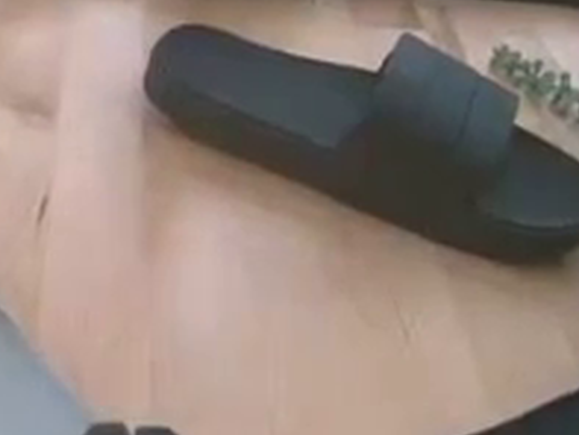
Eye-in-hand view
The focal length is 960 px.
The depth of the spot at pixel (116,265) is 43.1 cm.
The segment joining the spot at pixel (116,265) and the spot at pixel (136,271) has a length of 1.0 cm.
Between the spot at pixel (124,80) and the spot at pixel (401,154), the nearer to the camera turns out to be the spot at pixel (401,154).
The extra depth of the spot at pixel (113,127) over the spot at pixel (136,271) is 8.8 cm.
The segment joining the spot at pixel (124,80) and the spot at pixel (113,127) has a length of 5.2 cm.
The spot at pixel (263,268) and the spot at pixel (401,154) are 8.8 cm apart.
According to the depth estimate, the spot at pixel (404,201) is 49.4 cm from the camera.
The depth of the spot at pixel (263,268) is 45.4 cm.
